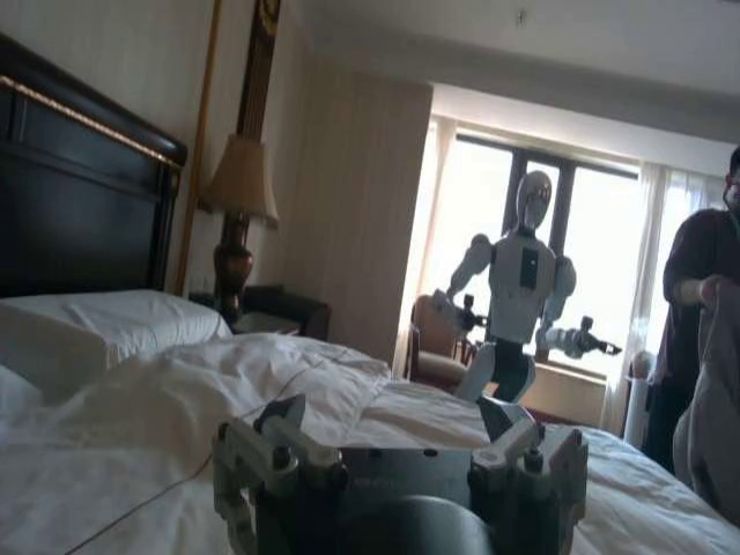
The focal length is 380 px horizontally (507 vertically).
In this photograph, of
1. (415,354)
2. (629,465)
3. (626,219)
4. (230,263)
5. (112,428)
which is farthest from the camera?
(626,219)

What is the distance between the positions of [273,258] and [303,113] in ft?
3.487

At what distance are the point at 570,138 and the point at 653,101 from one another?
0.741 m

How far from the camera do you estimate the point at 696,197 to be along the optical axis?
4.206m

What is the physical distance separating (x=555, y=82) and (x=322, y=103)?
2.101 metres

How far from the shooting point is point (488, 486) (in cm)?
11.5

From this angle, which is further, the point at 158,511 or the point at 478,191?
the point at 478,191

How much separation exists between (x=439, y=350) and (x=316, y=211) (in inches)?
61.65

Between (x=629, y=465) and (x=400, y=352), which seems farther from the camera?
(x=400, y=352)

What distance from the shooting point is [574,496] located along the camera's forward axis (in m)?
0.137

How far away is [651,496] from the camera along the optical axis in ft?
3.358

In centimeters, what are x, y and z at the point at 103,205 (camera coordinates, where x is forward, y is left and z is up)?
(139.3, 102.0, 21.2)

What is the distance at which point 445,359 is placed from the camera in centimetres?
337.8

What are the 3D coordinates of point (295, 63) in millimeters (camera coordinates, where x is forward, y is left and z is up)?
(3136, 676, 1368)

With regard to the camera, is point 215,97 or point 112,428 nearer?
point 112,428

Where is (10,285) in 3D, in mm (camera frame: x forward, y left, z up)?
(1100, 1077, -9)

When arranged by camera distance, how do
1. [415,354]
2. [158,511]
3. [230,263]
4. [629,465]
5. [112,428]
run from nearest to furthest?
[158,511]
[112,428]
[629,465]
[230,263]
[415,354]

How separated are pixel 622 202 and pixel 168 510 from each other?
521.9 centimetres

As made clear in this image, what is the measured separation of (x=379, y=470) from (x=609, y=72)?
3.827 m

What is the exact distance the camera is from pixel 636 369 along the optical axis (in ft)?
11.769

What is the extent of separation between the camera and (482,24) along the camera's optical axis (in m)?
2.956

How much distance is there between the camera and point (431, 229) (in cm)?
447.6

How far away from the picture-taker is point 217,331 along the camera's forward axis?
146.7 cm
